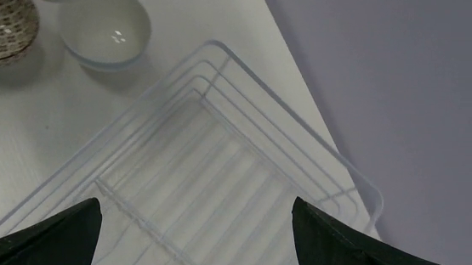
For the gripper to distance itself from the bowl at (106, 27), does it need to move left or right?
right
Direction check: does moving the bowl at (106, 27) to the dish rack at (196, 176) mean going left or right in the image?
right
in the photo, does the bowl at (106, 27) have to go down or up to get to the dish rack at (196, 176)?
down
